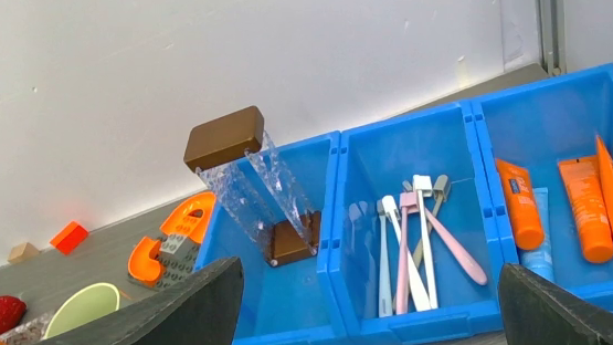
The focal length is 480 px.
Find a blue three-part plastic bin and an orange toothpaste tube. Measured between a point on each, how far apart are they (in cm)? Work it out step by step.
Blue three-part plastic bin: at (530, 125), depth ~ 54.0 cm
Orange toothpaste tube: at (579, 169), depth ~ 53.4 cm
Difference across the image ~ 7.3 cm
Depth difference = 54.0 - 53.4 = 0.6 cm
Total distance = sqrt(difference across the image**2 + depth difference**2) = sqrt(7.3**2 + 0.6**2) = 7.3 cm
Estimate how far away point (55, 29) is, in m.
0.605
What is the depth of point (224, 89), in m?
0.696
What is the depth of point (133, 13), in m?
0.609
